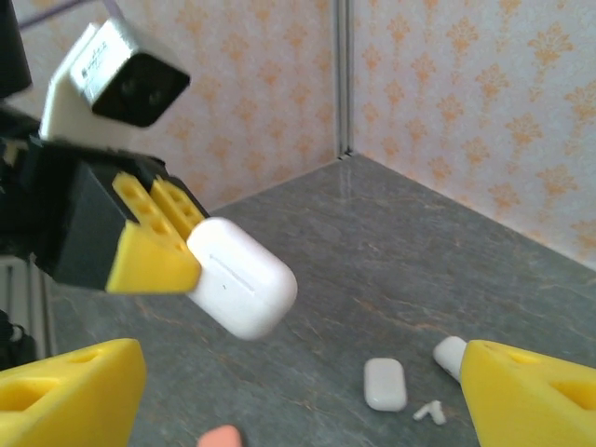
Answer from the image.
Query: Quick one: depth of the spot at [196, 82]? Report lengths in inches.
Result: 28 in.
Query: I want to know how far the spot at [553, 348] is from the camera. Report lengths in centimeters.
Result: 44 cm.
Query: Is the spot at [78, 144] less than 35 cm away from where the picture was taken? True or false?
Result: True.
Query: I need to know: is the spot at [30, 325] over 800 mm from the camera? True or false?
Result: False.
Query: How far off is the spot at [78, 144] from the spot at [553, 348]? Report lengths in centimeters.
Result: 53 cm.
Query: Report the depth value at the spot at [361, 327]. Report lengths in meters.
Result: 0.49 m.
